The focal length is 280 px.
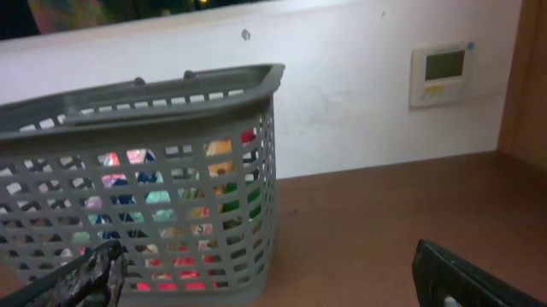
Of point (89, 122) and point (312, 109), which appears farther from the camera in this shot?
point (312, 109)

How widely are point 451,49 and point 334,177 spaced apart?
1.197 feet

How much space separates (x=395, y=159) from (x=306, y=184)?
232 millimetres

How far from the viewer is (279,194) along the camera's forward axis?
614 mm

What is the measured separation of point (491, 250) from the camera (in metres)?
0.397

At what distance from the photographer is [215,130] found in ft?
0.779

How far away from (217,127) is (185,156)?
57 millimetres

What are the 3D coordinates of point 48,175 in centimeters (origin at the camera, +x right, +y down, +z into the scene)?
(-21.7, 2.2, 26.7)

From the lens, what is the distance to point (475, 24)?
22.05 inches

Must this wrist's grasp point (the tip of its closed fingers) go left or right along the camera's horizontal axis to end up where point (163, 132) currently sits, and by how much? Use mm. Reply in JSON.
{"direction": "left", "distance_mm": 90}

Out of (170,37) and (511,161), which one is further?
(511,161)

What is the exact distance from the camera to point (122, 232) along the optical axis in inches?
11.76

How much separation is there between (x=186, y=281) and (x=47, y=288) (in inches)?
12.15

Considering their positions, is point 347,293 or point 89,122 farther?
point 347,293

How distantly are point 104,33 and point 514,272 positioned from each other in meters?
0.788

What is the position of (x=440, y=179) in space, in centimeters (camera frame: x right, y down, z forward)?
(36.0, 5.7, 58.4)

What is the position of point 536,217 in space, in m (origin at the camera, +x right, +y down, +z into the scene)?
(0.431, 0.105, 0.447)

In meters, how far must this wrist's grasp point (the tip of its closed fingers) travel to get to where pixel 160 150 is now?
0.190

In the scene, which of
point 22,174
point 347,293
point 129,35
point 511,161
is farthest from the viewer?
point 511,161

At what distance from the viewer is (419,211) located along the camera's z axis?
1.628 ft

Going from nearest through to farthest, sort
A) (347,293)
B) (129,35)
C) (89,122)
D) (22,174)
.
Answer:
(89,122) < (22,174) < (347,293) < (129,35)

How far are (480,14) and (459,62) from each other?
0.311 ft

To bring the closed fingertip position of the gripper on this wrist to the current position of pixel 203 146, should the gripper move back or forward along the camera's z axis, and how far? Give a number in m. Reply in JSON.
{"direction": "forward", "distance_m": 0.154}

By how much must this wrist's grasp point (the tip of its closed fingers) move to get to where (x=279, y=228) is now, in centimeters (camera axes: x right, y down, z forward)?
(1.6, 10.3, 41.1)

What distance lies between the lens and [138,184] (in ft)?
0.869

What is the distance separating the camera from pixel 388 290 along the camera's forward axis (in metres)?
0.359

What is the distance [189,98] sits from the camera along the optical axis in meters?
0.504
